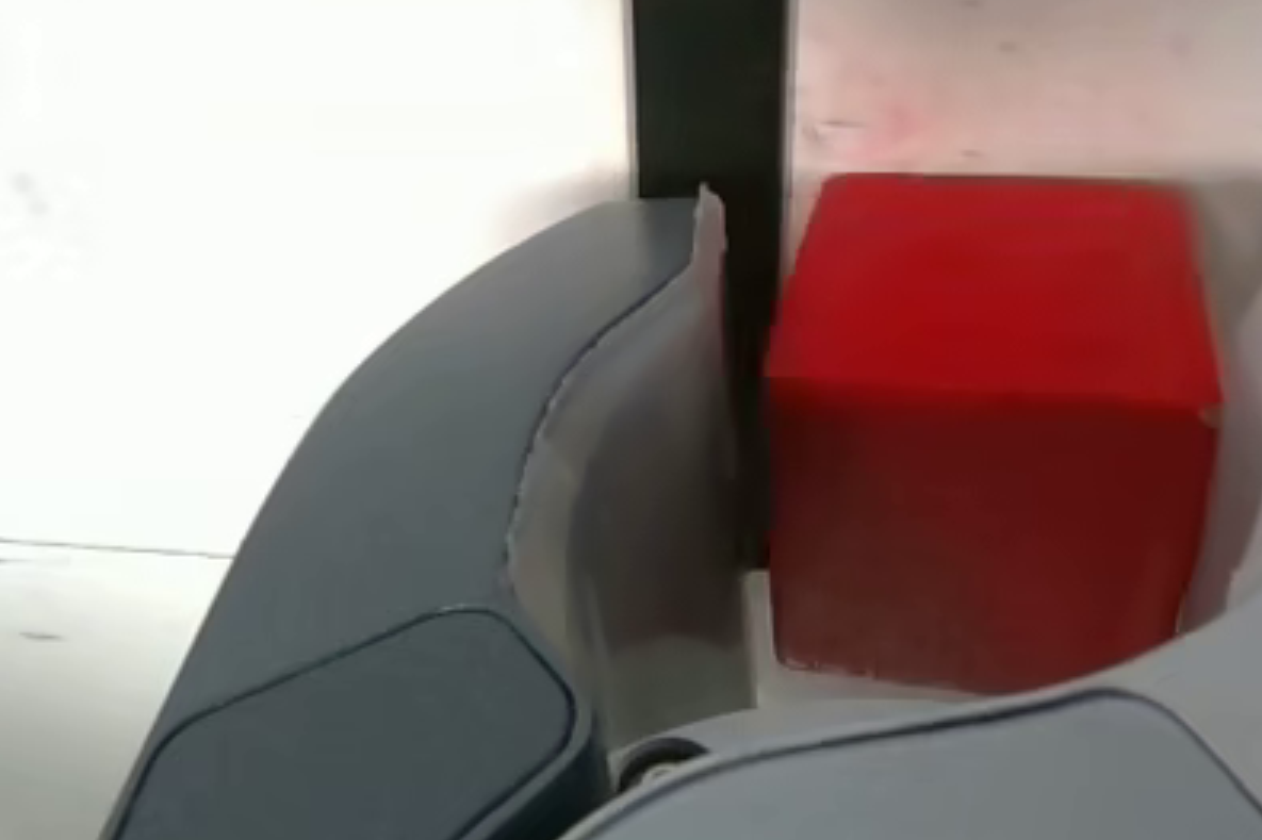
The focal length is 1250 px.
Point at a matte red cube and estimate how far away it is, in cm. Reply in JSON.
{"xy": [992, 356], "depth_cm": 11.2}
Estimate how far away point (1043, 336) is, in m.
0.11
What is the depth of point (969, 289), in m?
0.12
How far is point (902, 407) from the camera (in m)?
0.11
